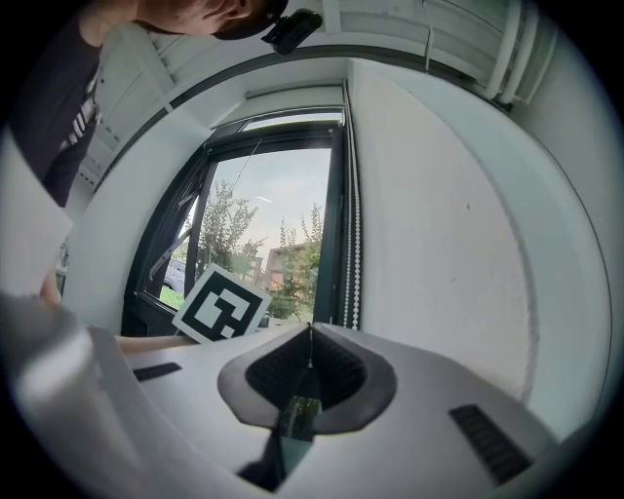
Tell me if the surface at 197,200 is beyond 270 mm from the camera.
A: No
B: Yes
B

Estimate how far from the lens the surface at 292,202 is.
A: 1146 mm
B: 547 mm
B

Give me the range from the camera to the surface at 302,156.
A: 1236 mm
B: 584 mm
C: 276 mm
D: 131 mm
B

